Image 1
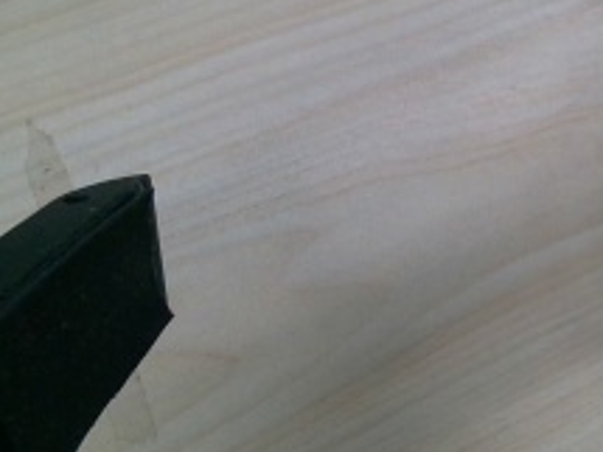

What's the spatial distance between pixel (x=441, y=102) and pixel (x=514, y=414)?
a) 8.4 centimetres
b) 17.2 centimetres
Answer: a)
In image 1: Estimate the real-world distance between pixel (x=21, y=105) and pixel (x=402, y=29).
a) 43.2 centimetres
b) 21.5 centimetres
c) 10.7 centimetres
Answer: c)
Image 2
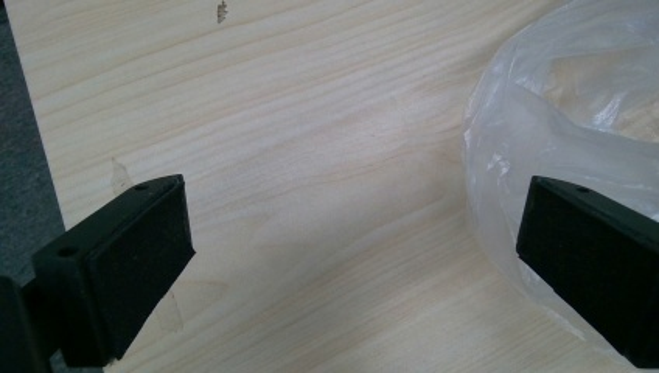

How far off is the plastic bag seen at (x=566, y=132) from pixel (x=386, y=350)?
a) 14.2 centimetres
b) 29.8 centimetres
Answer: a)
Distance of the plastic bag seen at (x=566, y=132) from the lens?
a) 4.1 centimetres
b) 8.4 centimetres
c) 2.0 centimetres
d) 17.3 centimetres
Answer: d)
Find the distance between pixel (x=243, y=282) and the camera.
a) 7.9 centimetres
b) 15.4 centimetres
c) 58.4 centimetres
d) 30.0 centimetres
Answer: b)
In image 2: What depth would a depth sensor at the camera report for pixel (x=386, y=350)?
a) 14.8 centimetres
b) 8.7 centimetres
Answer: a)
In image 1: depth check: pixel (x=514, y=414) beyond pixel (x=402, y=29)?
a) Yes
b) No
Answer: b)
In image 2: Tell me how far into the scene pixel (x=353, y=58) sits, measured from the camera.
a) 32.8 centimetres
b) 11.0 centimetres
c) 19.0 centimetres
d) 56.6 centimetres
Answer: c)
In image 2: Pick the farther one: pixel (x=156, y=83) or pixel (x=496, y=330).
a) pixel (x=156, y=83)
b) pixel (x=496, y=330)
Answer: a)
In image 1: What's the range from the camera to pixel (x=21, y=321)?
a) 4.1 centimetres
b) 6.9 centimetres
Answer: b)
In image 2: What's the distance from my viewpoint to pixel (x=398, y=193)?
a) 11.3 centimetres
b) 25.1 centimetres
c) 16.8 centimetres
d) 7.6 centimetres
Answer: c)
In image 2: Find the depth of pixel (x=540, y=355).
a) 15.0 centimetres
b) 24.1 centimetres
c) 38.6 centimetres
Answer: a)
